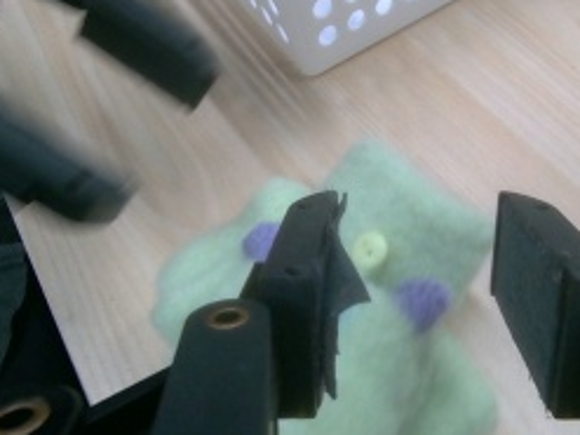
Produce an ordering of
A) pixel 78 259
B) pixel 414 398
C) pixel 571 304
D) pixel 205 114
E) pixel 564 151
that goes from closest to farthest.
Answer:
pixel 571 304 < pixel 414 398 < pixel 564 151 < pixel 78 259 < pixel 205 114

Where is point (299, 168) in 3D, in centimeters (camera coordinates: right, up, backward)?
(0.5, 2.1, -21.8)

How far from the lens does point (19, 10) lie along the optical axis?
30.8cm

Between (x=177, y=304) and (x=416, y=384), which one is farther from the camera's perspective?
(x=177, y=304)

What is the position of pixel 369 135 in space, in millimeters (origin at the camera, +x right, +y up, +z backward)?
(35, 36, -217)

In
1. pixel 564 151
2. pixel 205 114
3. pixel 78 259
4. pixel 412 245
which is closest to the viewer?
pixel 412 245

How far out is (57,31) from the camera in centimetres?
29.3

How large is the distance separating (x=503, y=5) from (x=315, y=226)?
21.0cm

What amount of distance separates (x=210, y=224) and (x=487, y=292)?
0.367ft

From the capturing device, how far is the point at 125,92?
0.260m

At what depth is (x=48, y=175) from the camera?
12.6cm

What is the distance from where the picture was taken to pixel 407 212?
0.146m

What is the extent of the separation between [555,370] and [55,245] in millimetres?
207

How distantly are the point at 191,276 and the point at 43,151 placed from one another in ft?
0.191

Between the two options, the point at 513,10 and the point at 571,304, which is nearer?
the point at 571,304

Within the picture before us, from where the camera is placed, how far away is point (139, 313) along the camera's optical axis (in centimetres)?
20.4

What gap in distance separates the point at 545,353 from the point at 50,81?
0.896 ft

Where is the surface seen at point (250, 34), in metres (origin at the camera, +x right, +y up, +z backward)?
(-0.019, 0.093, -0.262)

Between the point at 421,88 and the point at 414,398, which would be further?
the point at 421,88

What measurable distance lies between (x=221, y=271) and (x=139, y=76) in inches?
2.58

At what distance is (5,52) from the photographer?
293 mm

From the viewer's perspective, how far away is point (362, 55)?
23.9 cm

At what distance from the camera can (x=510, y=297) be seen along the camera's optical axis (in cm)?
8.2
